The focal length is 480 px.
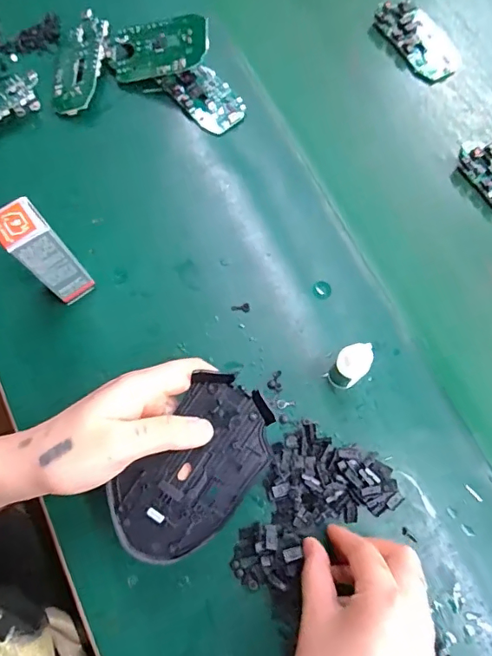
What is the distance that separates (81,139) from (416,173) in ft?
0.979

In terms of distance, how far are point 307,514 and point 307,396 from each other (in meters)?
0.085

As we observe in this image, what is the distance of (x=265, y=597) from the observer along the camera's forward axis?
31.3cm

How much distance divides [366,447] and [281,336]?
104 millimetres

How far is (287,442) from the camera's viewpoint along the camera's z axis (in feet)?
1.132

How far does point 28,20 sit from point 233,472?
0.469 meters

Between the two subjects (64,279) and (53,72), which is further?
(53,72)

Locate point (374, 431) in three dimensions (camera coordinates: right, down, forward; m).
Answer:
(0.094, 0.076, 0.348)

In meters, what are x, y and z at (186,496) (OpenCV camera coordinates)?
(-0.036, 0.101, 0.284)

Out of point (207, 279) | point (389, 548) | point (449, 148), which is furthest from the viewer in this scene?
point (449, 148)

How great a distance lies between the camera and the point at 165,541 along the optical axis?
0.279 meters

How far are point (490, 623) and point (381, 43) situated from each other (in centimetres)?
50.4

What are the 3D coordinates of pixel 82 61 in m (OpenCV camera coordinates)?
(-0.144, -0.234, 0.446)

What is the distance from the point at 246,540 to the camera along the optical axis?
12.84 inches

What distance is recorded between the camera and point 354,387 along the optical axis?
0.359 meters

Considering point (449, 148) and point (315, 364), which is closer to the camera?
point (315, 364)

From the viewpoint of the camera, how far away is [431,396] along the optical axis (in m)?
0.362

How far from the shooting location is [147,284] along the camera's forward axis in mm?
392

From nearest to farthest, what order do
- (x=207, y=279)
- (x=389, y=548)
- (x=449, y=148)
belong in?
(x=389, y=548), (x=207, y=279), (x=449, y=148)

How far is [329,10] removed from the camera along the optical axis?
0.500 m

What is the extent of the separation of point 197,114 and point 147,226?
11.5 cm

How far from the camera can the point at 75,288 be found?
0.370 m

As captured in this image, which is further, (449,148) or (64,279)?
(449,148)
